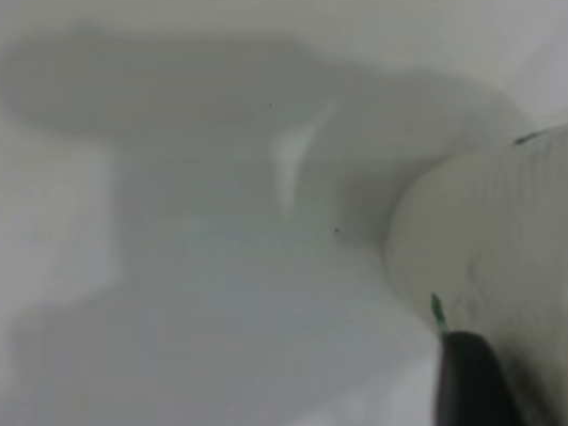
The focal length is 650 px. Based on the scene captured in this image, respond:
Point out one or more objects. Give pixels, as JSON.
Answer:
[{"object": "cup wall", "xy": [507, 223]}]

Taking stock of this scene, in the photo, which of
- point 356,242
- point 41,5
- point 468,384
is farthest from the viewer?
point 356,242

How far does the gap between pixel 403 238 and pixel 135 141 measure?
9.4 centimetres

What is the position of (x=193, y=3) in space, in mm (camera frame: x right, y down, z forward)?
(-30, -69, 219)

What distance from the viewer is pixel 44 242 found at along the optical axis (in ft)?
0.714

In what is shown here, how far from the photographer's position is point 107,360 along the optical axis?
0.224 m

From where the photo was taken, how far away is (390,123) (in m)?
0.232

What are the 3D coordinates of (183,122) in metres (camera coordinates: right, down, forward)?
(-0.034, -0.030, 0.222)

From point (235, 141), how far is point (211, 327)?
0.065 meters

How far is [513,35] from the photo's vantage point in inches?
9.32

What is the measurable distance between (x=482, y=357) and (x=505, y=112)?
14.8 centimetres

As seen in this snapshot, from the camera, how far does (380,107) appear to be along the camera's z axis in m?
0.231

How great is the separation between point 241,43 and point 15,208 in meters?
0.092

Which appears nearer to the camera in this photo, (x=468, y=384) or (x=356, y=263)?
(x=468, y=384)

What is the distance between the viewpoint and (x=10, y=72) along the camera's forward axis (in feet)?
0.696

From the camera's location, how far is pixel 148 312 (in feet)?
0.737

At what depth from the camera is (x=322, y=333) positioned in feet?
0.770
